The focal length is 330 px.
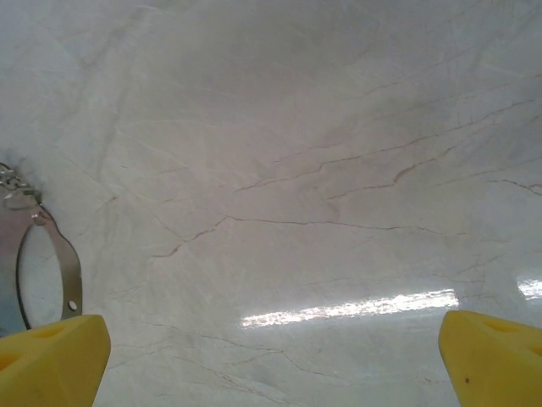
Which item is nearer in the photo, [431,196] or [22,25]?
[431,196]

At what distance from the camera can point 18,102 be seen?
229 mm

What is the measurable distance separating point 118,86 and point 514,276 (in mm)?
224

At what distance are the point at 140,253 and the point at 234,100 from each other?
11.9 centimetres

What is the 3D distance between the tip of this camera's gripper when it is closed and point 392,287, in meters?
0.092

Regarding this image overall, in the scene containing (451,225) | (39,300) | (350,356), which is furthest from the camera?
(39,300)

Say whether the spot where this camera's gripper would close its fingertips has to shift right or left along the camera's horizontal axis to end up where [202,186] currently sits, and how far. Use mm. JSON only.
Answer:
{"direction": "left", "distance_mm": 38}

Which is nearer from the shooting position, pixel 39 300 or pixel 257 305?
pixel 257 305

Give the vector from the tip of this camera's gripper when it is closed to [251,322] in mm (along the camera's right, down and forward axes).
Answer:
(-11, 36, 107)

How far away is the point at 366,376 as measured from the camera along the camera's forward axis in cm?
17.9

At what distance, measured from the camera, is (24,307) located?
0.931 feet

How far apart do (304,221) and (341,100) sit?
2.42 inches

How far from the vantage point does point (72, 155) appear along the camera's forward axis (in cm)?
22.1

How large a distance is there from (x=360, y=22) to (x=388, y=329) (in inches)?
5.71

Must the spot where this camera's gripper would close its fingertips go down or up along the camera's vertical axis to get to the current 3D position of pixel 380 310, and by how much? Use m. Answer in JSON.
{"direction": "down", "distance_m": 0.018}

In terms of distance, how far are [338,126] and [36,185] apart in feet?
0.725

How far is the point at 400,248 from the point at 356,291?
0.033 m

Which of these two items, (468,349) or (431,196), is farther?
(431,196)

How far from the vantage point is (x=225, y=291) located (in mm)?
201

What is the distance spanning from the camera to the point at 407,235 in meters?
0.154

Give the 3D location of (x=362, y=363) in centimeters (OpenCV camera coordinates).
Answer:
(5.1, 8.5, 17.8)

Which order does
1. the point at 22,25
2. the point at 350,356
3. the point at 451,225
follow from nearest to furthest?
1. the point at 451,225
2. the point at 350,356
3. the point at 22,25

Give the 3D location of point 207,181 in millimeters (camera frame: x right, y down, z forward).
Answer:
(-33, -13, 187)

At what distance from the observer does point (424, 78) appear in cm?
13.6

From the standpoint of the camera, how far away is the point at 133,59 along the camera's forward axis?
18.7 centimetres

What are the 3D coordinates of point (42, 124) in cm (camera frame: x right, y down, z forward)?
(-15.3, -5.5, 22.5)

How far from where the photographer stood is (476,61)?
12.9 centimetres
